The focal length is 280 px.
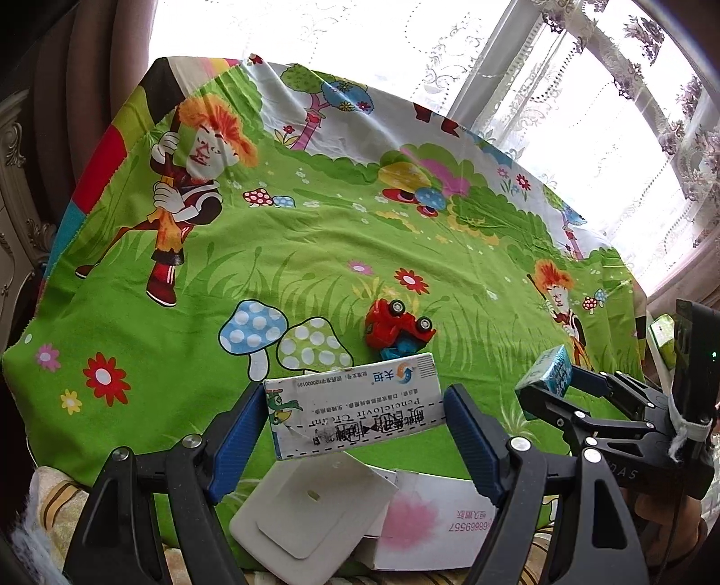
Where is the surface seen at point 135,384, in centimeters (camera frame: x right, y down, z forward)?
(-13.7, 4.6, 12.9)

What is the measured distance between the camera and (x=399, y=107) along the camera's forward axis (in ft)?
1.292

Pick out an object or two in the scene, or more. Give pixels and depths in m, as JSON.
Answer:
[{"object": "white medicine box", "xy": [342, 392], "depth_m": 0.105}, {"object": "green cartoon-print cloth", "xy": [270, 252], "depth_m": 0.248}, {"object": "toy car", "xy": [396, 324], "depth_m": 0.210}, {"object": "pink-flowered box", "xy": [432, 522], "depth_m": 0.124}, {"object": "teal packet", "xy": [547, 371], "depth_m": 0.154}]

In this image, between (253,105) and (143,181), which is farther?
(253,105)

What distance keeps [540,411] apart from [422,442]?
0.091 m

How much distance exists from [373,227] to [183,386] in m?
0.268

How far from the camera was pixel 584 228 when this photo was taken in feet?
1.560

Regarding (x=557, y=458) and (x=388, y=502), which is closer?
(x=557, y=458)

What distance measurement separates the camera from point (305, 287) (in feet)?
0.776

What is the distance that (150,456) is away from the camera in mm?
63

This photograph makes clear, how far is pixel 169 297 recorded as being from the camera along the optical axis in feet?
0.571

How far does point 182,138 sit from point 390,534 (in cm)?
36.2

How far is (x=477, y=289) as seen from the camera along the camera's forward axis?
32.6 cm

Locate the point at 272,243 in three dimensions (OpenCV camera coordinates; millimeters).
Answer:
(-80, -66, 257)

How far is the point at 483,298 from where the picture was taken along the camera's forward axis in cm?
32.1

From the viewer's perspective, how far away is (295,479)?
12.0 centimetres

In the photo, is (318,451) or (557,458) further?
(318,451)

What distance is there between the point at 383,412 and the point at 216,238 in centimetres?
20.6
